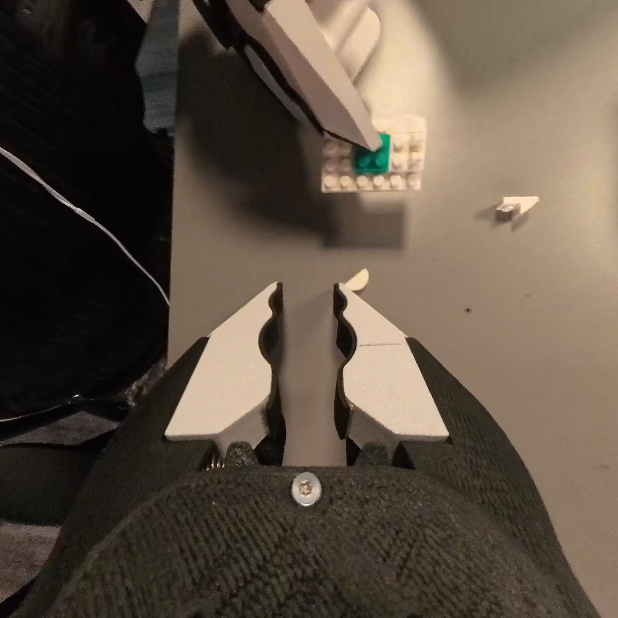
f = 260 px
Range to the white studded plate at pixel (x=364, y=183)? Use mm. No need to be exact. Answer: 127 millimetres
Is the grey table at pixel (x=468, y=334) less than 250 millimetres from the camera? True or false? Answer: true
Point (x=189, y=372) is it farther from camera than point (x=468, y=274)? True or false? Answer: false
Is point (x=471, y=161) less than 60 millimetres away from where the picture was taken? True or false? Answer: false
Work out how far point (x=130, y=208) is from the camera's viewpoint. Use mm. No need to be exact. Answer: 230 millimetres
Point (x=235, y=529) nearer to the lens than point (x=505, y=127)? True or false? Answer: true
Distance between the grey table at pixel (x=468, y=334) and the white studded plate at pixel (x=364, y=183) please
Use mm. No need to be exact. Answer: 98 millimetres
